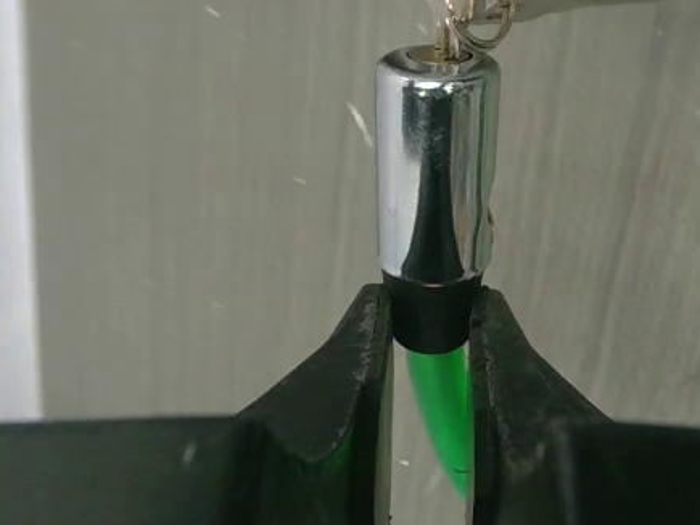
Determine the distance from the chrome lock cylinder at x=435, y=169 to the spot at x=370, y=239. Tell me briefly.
Just about 25.5 cm.
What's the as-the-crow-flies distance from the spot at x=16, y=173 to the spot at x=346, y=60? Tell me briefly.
Looks like 36.0 cm.
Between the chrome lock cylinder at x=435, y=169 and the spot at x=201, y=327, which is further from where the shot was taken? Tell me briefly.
the spot at x=201, y=327
